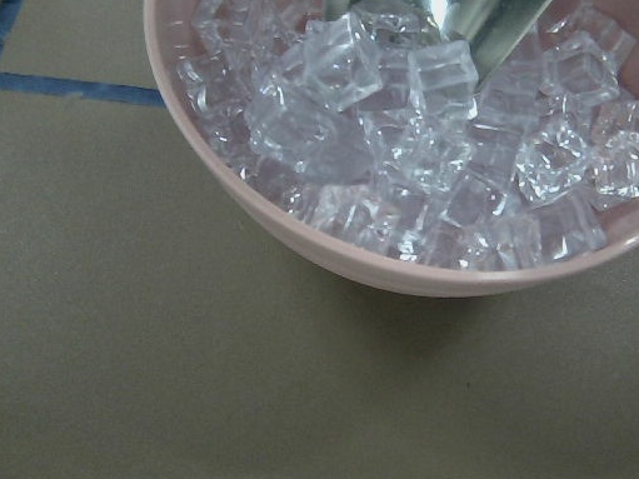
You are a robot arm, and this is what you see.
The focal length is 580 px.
I'm wondering whether the ice at pixel (444, 74) is less wide than 60 millimeters. (Y/N) Answer: Y
